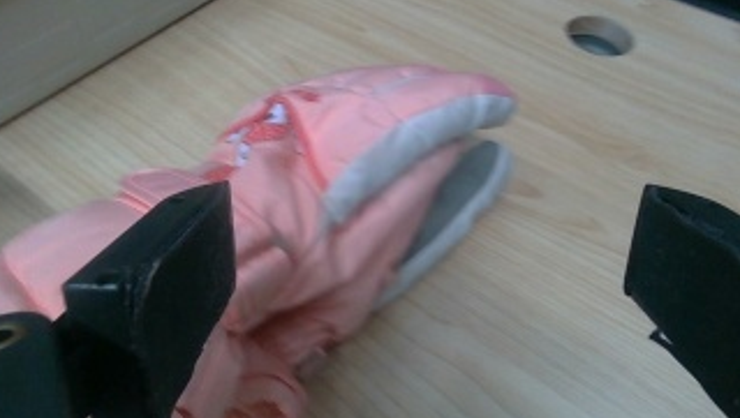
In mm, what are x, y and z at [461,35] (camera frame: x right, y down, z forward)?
(66, -125, 356)

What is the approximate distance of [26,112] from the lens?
11.86 inches

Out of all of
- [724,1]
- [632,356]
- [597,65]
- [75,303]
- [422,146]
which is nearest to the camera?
[75,303]

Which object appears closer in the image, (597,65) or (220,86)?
(220,86)

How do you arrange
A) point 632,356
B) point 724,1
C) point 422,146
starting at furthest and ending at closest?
point 724,1 → point 632,356 → point 422,146

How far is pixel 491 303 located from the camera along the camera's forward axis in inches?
9.37

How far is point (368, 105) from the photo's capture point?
0.187 meters

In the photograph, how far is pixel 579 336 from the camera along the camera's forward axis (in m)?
0.230

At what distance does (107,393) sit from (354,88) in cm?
14.6

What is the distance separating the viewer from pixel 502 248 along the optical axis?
25.6cm

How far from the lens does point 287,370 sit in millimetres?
187

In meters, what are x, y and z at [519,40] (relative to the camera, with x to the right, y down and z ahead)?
(0.108, -0.122, 0.356)

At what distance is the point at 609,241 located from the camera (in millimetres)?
259

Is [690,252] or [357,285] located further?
[357,285]

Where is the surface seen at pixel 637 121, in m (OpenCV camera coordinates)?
(0.169, -0.056, 0.311)

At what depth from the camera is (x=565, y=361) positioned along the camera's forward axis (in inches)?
8.79

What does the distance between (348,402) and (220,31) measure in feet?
0.877

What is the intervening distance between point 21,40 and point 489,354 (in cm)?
29.4

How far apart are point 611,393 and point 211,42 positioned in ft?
1.038

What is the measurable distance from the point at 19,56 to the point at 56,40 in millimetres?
22

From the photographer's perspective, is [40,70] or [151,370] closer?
[151,370]

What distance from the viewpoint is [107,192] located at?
0.270 metres

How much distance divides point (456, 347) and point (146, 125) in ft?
0.711
